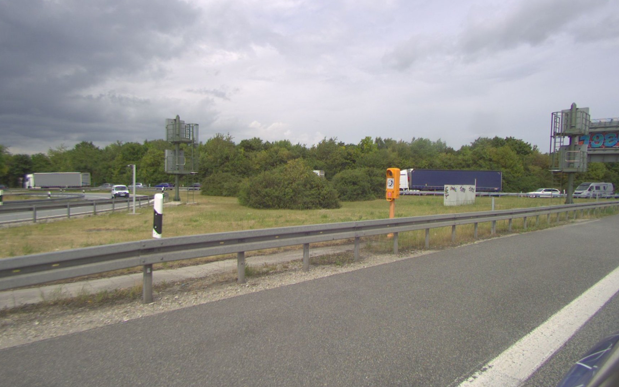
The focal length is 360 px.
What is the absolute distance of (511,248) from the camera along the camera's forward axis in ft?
27.8

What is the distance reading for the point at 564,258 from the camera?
7415 millimetres

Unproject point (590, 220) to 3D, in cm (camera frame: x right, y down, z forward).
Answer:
(1216, 112, 1574)

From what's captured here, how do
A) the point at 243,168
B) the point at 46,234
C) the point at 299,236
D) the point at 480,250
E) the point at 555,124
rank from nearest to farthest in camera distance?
the point at 299,236, the point at 480,250, the point at 46,234, the point at 555,124, the point at 243,168

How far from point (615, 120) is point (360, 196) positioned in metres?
42.3

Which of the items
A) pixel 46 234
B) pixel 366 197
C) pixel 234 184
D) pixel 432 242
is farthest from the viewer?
pixel 234 184

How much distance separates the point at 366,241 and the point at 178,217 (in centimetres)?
990

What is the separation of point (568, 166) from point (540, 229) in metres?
12.6

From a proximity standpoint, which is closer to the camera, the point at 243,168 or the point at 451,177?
the point at 451,177

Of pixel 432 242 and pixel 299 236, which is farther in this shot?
pixel 432 242

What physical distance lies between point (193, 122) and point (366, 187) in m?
19.8

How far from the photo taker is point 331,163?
215 feet

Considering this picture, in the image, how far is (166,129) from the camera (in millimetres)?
26436

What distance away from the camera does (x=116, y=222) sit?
14246 millimetres

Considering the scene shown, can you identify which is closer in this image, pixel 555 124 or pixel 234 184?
pixel 555 124

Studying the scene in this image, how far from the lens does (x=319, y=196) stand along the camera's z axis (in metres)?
25.1

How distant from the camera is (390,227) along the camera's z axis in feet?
25.3

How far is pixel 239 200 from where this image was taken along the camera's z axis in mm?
28611

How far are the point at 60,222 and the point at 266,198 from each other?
1187 cm

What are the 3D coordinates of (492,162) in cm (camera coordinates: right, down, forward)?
(3266, -543, 6445)

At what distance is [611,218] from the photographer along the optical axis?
669 inches

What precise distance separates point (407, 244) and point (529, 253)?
8.40 feet

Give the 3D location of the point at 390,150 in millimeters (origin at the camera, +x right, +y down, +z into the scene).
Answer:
(15264, -7752, 67203)
